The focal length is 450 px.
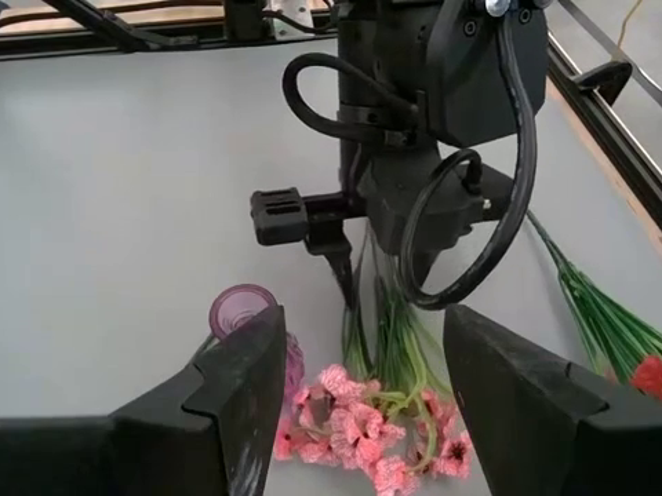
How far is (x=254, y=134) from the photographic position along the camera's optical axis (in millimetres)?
489

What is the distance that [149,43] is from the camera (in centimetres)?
57.1

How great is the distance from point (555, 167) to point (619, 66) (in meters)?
0.169

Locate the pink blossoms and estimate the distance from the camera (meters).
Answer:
(373, 427), 0.276 meters

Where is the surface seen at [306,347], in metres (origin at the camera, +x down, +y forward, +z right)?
(0.078, 0.345, -0.019)

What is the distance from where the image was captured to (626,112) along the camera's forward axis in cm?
198.1

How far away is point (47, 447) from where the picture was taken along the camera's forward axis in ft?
0.113

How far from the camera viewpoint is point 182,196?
0.436m

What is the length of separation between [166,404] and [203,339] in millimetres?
304

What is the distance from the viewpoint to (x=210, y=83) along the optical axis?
54.4 cm

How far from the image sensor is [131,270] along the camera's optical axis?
0.385m

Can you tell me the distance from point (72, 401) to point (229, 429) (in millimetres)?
323

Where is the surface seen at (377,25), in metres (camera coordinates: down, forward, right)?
(-0.118, 0.236, 0.024)

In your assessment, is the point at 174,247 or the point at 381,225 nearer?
the point at 381,225

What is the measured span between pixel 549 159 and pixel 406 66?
1.039 feet

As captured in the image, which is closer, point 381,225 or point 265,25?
point 381,225

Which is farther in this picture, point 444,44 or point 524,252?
point 524,252

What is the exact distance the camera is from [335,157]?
1.537ft
